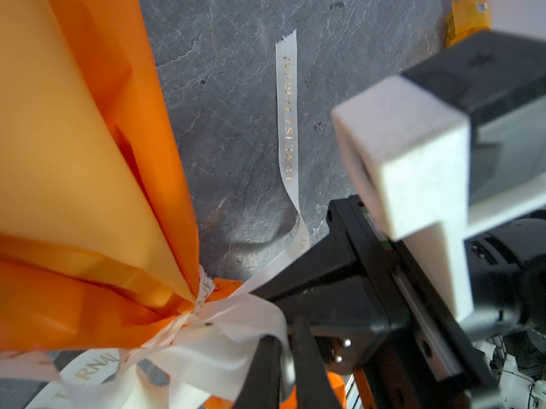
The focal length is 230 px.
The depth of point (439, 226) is 2.4 inches.
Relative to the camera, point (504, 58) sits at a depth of 1.8 inches.
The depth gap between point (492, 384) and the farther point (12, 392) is 2.8 inches.
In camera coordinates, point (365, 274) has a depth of 4.1 inches.
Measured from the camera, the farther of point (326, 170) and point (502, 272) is point (326, 170).
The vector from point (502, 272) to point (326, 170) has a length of 7.0 inches.
